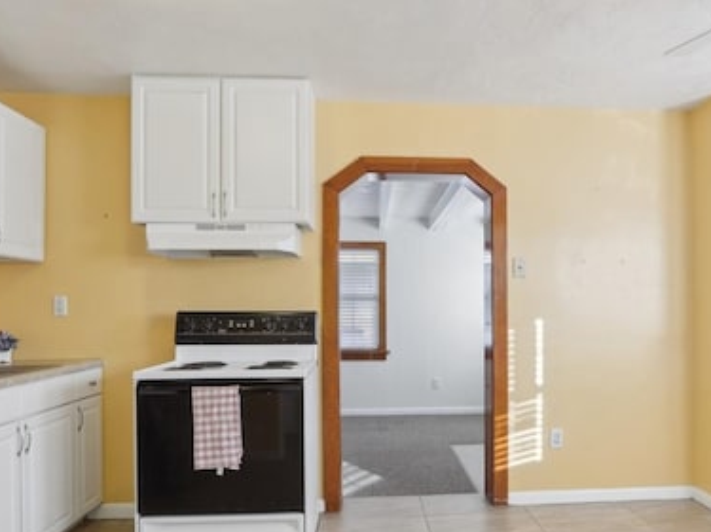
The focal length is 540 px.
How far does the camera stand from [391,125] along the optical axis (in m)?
3.20

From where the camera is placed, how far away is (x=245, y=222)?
283cm

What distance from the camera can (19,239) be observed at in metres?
2.96

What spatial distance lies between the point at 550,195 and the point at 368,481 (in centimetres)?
221

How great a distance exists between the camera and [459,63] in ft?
8.66

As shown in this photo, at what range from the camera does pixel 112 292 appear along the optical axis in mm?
3171

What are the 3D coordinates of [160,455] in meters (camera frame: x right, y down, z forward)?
(-0.83, 0.83, 2.40)

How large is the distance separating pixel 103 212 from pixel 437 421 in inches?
153

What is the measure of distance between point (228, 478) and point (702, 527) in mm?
2404

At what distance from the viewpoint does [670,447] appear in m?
2.99

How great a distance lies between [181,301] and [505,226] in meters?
1.89

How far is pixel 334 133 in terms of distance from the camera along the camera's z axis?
3200 mm

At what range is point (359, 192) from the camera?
511cm

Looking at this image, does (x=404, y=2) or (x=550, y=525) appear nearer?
(x=404, y=2)

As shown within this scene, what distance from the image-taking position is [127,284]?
317 centimetres

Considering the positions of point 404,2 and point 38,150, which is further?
point 38,150

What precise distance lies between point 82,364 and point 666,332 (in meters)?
3.25

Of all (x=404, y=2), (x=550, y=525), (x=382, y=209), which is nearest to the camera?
(x=404, y=2)

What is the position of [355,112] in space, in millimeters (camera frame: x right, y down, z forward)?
(21, -869, 3204)

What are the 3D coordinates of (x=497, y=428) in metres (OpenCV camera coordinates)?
(0.84, 0.96, 3.03)

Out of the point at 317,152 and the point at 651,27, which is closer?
the point at 651,27

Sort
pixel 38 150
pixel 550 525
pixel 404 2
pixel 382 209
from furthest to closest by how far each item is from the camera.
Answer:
pixel 382 209 → pixel 38 150 → pixel 550 525 → pixel 404 2

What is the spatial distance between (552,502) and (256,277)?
217 cm
